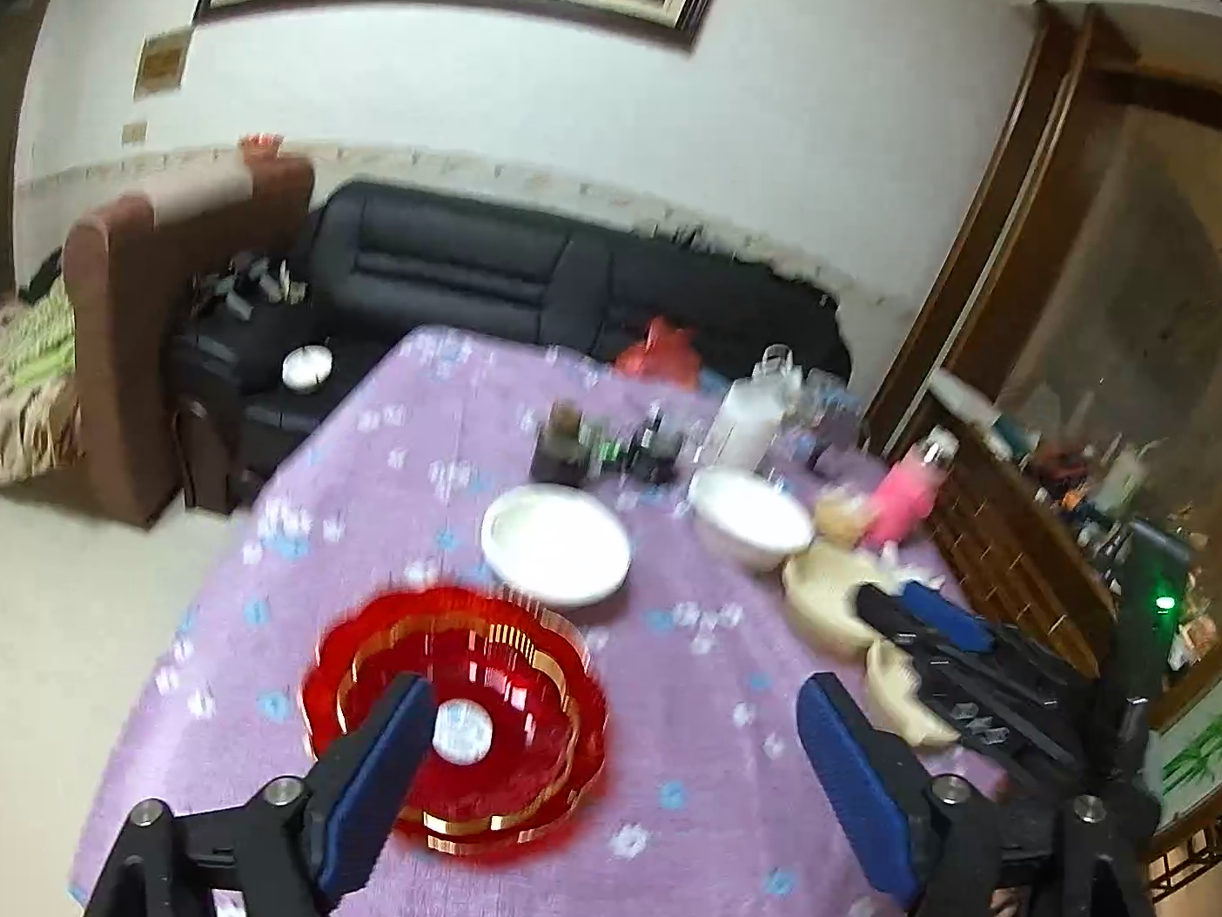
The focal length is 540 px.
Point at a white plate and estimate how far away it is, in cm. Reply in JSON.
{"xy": [549, 541], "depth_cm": 51.2}
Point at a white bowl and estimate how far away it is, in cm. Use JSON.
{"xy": [307, 368], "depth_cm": 113.0}
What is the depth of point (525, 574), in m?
0.481
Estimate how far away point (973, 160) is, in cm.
134.3
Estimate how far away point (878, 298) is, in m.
1.767
